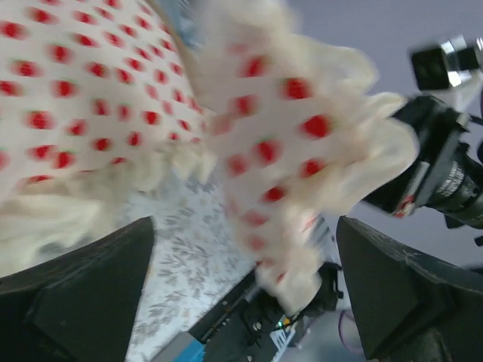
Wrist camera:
With respect to the fingers, the small ruffled pillow located at (308, 142) is located on the right.
Along where the gripper points, the separation between its tips and the small ruffled pillow located at (308, 142) is 7.8 cm.
